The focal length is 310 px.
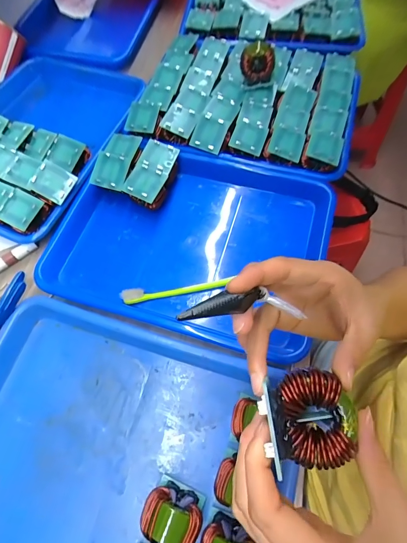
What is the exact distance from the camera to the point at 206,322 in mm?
371

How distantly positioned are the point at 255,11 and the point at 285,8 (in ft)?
0.182

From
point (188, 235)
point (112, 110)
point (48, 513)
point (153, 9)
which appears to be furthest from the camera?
point (153, 9)

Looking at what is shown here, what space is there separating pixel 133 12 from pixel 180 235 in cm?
65.7

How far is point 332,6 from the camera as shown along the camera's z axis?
1.942 ft

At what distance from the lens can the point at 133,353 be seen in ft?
1.151

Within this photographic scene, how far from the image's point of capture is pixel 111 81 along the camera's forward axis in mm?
538

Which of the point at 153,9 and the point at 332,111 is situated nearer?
the point at 332,111

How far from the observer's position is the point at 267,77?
18.33 inches

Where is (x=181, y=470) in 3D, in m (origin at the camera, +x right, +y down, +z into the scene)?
(-0.022, 0.193, 0.306)

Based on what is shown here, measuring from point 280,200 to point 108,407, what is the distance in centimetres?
33.7

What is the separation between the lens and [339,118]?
17.04 inches

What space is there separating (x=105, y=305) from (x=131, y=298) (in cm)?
3.0

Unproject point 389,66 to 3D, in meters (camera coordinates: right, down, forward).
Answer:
(0.607, -0.670, 1.026)

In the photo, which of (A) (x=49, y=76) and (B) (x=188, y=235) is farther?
(A) (x=49, y=76)

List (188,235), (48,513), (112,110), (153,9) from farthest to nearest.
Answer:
(153,9), (112,110), (188,235), (48,513)

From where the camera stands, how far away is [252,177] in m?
0.439

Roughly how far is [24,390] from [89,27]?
30.51 inches

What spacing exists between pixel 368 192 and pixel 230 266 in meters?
0.517

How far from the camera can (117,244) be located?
1.367ft

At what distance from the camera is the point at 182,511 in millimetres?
257

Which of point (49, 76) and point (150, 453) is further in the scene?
point (49, 76)

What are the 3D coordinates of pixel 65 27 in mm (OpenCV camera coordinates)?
(-322, -568, 733)
